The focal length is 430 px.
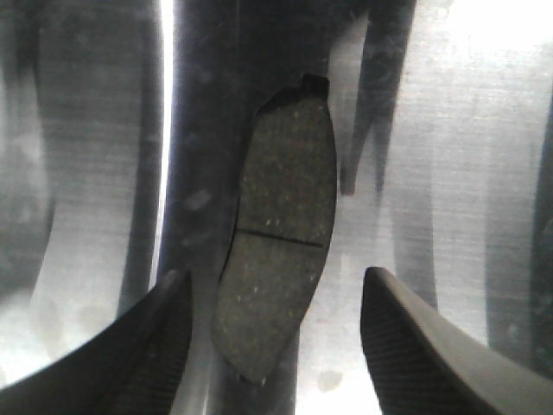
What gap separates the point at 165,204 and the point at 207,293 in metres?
0.039

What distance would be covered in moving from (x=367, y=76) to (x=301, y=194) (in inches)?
1.91

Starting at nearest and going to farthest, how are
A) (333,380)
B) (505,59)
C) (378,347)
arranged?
(378,347) < (505,59) < (333,380)

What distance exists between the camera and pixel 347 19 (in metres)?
0.149

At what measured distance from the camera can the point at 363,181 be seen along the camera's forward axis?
0.522 feet

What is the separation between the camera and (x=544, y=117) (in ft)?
0.491

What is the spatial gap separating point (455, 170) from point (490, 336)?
0.214 ft

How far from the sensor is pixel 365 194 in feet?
0.524

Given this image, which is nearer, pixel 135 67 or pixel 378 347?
pixel 378 347

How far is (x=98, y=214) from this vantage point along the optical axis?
168 millimetres

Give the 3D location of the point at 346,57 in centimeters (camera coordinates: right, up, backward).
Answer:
(2.5, 4.8, -15.2)

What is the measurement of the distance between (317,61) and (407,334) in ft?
0.331

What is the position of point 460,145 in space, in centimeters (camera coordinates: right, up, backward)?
(6.6, 1.7, -15.3)

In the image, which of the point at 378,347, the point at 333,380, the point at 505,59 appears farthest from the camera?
the point at 333,380

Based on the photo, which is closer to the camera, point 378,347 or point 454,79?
point 378,347

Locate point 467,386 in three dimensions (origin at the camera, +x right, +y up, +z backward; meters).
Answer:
(0.029, -0.029, -0.065)

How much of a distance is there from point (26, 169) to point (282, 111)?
10.3 centimetres

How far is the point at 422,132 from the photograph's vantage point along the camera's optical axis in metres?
0.153

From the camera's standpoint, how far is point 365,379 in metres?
0.172

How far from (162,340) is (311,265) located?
0.073m

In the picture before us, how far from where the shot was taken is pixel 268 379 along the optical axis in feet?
0.570

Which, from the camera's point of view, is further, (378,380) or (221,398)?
(221,398)

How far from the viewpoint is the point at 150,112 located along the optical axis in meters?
0.160
